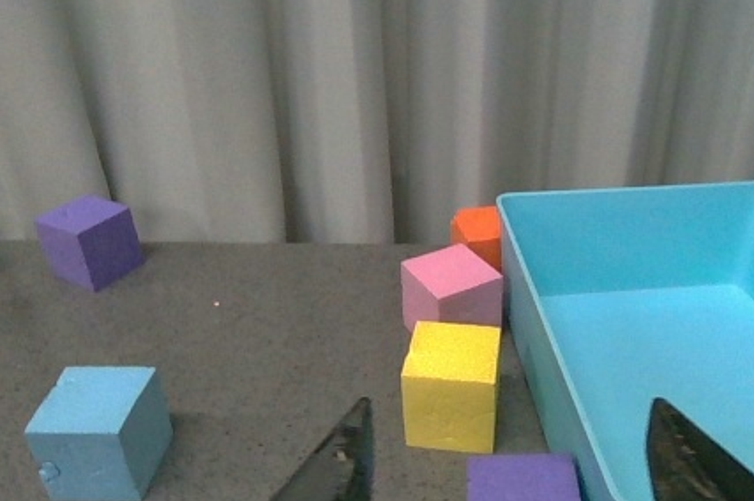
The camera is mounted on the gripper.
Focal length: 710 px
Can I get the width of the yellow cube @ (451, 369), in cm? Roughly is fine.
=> 6 centimetres or so.
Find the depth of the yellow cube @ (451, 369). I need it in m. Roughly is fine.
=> 0.44 metres.
